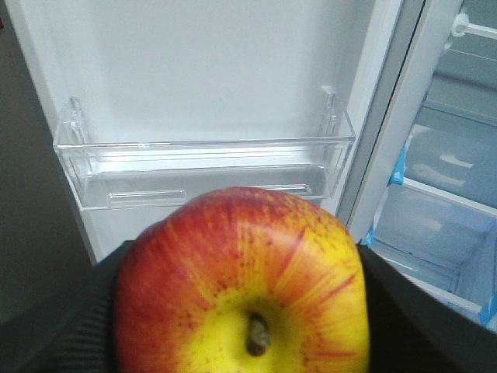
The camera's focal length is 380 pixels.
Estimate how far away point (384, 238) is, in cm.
121.9
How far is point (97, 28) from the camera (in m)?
0.351
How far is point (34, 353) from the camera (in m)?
0.063
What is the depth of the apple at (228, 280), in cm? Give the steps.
True size ≈ 5.9 cm
Endpoints: (118, 280), (363, 280)
Size in the image = 363 - 118 = 245 px
Distance = focal length * true size / size in the image = 380 * 5.9 / 245 = 9.2 cm
